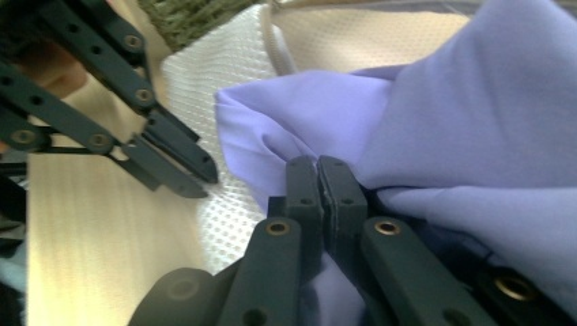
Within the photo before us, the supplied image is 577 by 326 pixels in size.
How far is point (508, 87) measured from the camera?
0.212 feet

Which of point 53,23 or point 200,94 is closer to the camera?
point 53,23

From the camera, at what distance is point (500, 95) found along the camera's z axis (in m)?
0.066

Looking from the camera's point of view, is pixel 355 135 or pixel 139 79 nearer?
pixel 355 135

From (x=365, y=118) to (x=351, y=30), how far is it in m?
0.096

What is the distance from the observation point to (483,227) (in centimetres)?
6.0

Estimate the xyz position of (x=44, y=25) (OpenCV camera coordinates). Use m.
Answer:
(-0.091, -0.051, 0.110)

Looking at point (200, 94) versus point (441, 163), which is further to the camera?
point (200, 94)

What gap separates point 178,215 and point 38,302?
7.8 centimetres

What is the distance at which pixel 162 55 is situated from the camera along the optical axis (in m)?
0.221

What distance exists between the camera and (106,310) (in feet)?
0.428

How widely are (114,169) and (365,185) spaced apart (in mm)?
152

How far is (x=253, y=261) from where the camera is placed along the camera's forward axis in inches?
2.34

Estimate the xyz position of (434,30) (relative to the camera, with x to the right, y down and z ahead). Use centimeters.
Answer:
(7.7, -6.9, 15.4)

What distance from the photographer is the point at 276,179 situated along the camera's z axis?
97 millimetres

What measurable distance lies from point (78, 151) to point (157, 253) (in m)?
0.056

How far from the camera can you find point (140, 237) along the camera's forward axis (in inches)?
5.72

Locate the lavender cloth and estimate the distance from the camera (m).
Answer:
(441,136), 0.076 m
